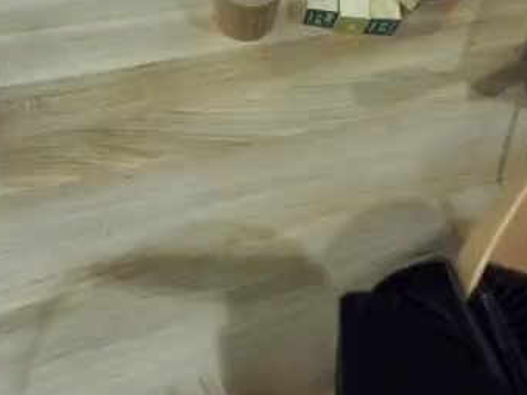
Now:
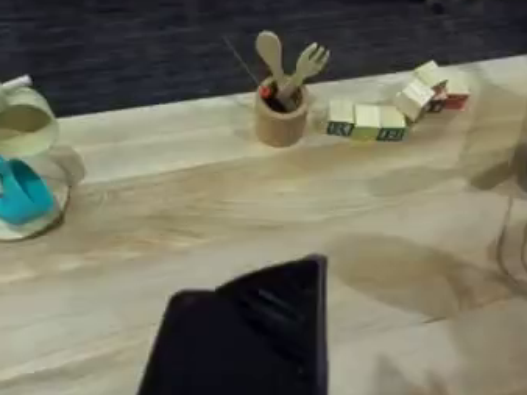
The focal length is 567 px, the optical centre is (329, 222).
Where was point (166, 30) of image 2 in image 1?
out of view
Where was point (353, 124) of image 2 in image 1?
[336, 13]
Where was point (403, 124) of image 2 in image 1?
[397, 14]
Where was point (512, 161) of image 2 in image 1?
[521, 62]
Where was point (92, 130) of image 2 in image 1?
[2, 14]
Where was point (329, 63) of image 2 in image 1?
out of view
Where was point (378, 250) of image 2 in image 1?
[363, 172]
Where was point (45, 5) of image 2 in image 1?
out of view
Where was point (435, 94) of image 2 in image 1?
out of view
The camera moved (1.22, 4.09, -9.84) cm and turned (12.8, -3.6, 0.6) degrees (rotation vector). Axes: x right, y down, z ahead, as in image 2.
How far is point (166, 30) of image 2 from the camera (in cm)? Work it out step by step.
In image 1: out of view, so can't triangulate
Estimated depth ≈ 178.9 cm
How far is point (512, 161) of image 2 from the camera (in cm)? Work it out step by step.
In image 1: (521, 62)
Lens distortion: small
Without the rotation = (521, 62) rotated by (-12.8, 3.6, -0.6) degrees = (553, 189)
Parallax in x = 553 - 512 = 41 px
Pixels from centre = 553 - 329 = 224 px
Depth = (focal length × move right - pixels from centre × move ahead) / parallax = (567 × 1.22 - 224 × (-9.84)) / 41 = (691.74 - (-2204.16)) / 41 = 2895.9 / 41 = 70.6 cm
